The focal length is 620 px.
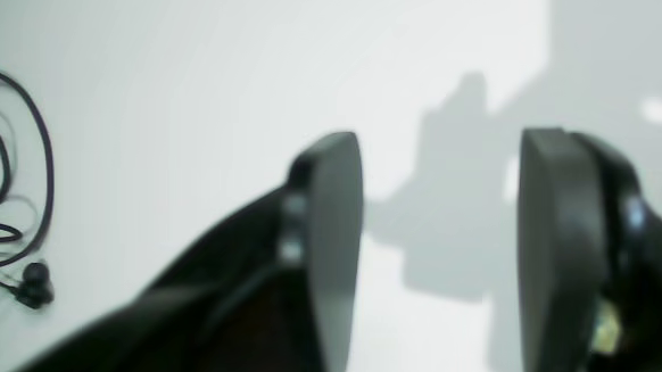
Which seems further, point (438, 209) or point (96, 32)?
point (96, 32)

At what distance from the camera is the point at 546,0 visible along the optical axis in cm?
19.5

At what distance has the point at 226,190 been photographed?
28.4 centimetres

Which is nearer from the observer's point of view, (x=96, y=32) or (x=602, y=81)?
(x=602, y=81)

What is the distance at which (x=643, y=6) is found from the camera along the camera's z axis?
0.176 m

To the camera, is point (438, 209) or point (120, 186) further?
point (120, 186)

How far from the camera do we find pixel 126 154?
1.075 ft

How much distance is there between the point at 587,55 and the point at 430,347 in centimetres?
11.4

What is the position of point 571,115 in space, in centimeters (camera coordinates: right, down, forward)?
(7.7, -2.3, 18.9)

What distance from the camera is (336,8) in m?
0.248

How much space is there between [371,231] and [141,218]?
134 mm

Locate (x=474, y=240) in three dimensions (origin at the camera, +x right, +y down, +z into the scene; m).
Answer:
(0.050, 0.019, 0.209)

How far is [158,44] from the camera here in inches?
12.34

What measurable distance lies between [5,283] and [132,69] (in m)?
0.160

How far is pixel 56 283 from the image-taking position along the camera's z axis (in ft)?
1.195

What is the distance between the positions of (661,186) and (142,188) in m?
0.238

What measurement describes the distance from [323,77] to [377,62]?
2.6 centimetres

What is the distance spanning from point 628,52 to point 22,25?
332mm

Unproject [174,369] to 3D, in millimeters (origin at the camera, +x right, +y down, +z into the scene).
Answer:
(-17, 21, 73)

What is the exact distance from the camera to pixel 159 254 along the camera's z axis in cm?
31.3

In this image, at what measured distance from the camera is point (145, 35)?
1.048 feet
